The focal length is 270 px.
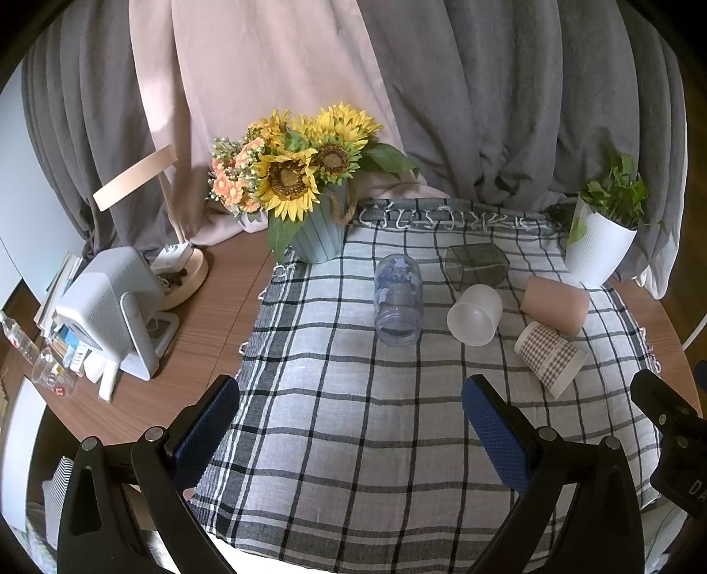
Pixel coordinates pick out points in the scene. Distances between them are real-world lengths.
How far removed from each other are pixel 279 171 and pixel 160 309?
0.37 metres

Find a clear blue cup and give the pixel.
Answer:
(397, 300)

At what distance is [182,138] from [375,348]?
605 millimetres

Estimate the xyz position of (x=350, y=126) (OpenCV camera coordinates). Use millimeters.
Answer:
(0, -256, 342)

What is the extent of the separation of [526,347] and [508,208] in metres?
0.36

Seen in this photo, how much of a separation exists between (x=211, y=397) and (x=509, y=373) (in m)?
0.34

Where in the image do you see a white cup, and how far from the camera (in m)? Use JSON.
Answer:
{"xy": [475, 313], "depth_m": 0.311}

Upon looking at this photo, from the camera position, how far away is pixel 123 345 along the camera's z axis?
29.1 cm

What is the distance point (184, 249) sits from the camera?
0.51 m

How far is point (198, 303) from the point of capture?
467 mm

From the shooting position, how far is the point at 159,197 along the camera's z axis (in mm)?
591

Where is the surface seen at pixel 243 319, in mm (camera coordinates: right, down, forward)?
(-176, 33, 425)

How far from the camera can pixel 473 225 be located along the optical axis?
51.5cm

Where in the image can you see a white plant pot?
(596, 251)

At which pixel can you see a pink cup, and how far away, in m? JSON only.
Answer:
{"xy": [556, 304], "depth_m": 0.306}

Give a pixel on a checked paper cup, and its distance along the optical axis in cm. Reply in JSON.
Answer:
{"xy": [550, 358], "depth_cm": 25.2}

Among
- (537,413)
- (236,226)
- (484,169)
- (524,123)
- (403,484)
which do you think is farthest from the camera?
(236,226)

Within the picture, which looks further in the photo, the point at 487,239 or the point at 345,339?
the point at 487,239

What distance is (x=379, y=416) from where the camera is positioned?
0.29 metres

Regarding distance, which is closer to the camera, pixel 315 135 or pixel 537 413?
pixel 537 413

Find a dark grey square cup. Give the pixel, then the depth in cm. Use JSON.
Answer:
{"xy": [477, 264], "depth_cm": 38.3}

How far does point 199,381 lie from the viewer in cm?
34.8

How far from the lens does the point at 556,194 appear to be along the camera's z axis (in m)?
0.47
